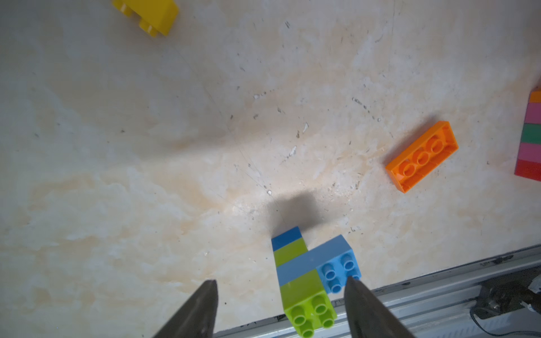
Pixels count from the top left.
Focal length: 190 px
Q: If this photo were turned upside down, would the blue brick at [331, 258] show up to the left or right of the yellow lego brick at [158, 12]?
A: Left
Q: If the small square lime plastic brick at [308, 309] had been mistakenly moved to exactly where the orange brick at [434, 146] is, which way would it need to go back in the image, left or right?
A: Left
Q: If a robot sorting these two by position mixed up its rule and ordered them right-to-left instead of left-to-right, which comes first, the orange brick at [434, 146] or the yellow lego brick at [158, 12]?
A: The orange brick
Q: Suppose a cable pulls the yellow lego brick at [158, 12] and the orange brick at [434, 146] toward the lens at the same speed. Does the orange brick at [434, 146] arrive first?
A: No
Q: By the rule that equal-sized things look smaller with distance, which of two equal-sized objects at these positions would seem largest, the yellow lego brick at [158, 12] or the orange brick at [434, 146]?
A: The yellow lego brick
